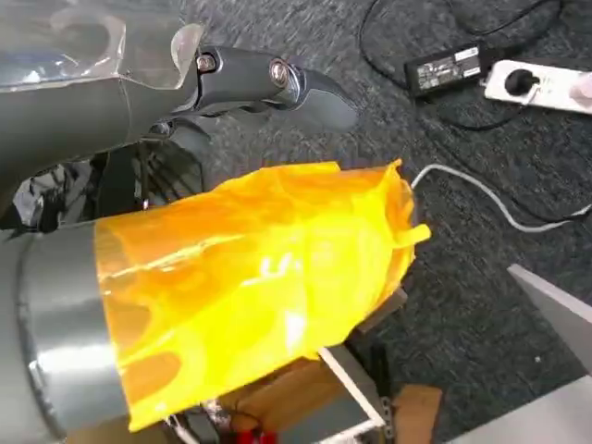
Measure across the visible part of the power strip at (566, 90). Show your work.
Physical span ~ 5.1 cm
Edge pixels: (563, 110), (570, 69)
Span in pixels = sqrt((570 - 563)**2 + (110 - 69)**2) = 42 px
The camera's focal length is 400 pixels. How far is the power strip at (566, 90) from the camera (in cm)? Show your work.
Depth = focal length * physical span / span in pixels = 400 * 5.1 / 42 = 48.6 cm
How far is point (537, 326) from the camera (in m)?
0.639
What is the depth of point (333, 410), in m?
0.690
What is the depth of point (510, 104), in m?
0.554
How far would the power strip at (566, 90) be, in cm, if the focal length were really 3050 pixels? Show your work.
Depth = focal length * physical span / span in pixels = 3050 * 5.1 / 42 = 370.4 cm
